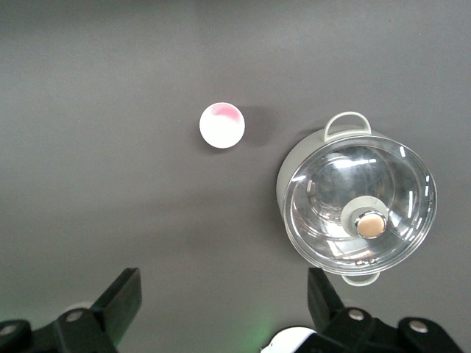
Q: what is distance of the cup at pixel (222, 126) to the camera
[cm] Round it. Reply in plain English.
A: The camera is 54 cm from the cup at pixel (222, 126).
Q: how wide would u say the cup at pixel (222, 126) is
[cm] Round it. Reply in plain English.
A: Just about 8 cm.
Q: Give me the depth of the pot at pixel (355, 205). [cm] Round it. Reply in plain English.
A: Somewhere near 43 cm.
Q: Calculate the distance from the cup at pixel (222, 126) to the pot at pixel (355, 205). [cm] Round it. Reply in plain English.
A: They're about 27 cm apart.
